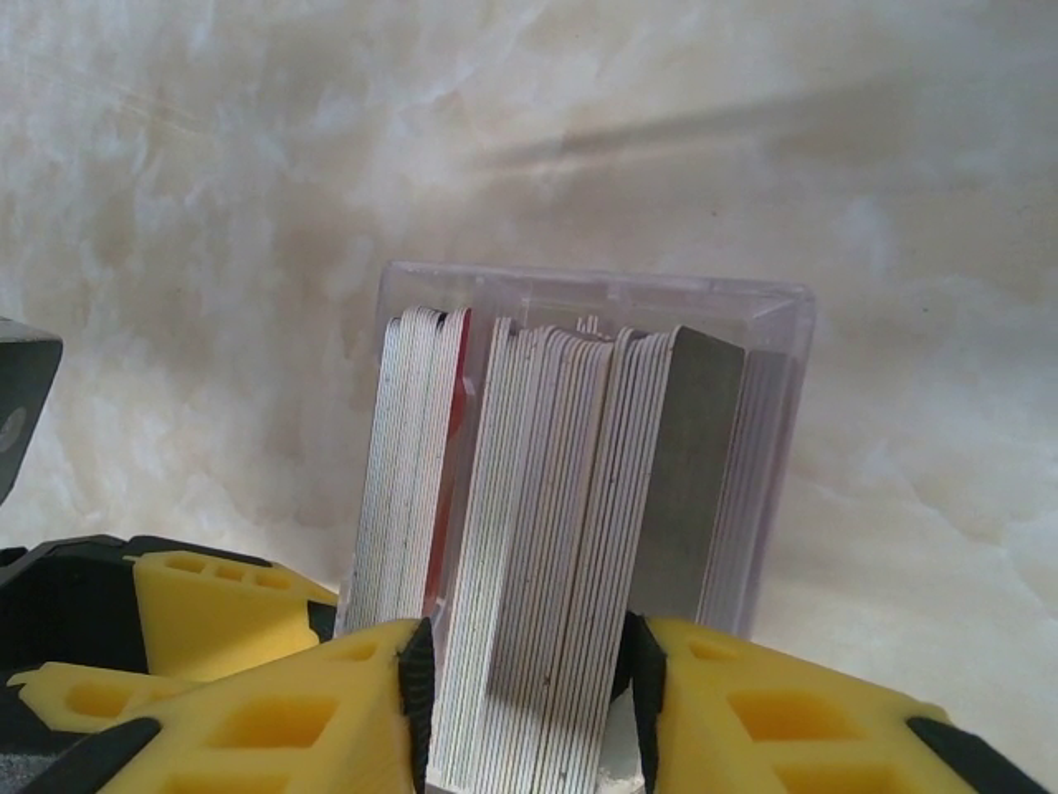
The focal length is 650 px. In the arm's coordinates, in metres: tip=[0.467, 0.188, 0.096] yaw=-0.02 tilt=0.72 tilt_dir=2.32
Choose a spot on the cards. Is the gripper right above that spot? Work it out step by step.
Cards: at (529, 545)
Going straight down, the gripper lands at: (575, 626)
Error right in the picture ≈ -0.009 m
Error up in the picture ≈ 0.013 m
Picture right, in the arm's axes = (cos(yaw), sin(yaw)) = (cos(-0.02), sin(-0.02)) = (1.000, -0.020)
Picture up, in the arm's axes = (-sin(yaw), cos(yaw)) = (0.020, 1.000)
Move = error right · picture right + error up · picture up = -0.009 · (1.000, -0.020) + 0.013 · (0.020, 1.000) = (-0.009, 0.013) m
Goal = tip + move = (0.467, 0.188) + (-0.009, 0.013) = (0.458, 0.201) m
Distance to move = √((-0.009)² + 0.013²) = 0.016 m
Lined up (within 0.02 m)? 0.016 < 0.02, so yes
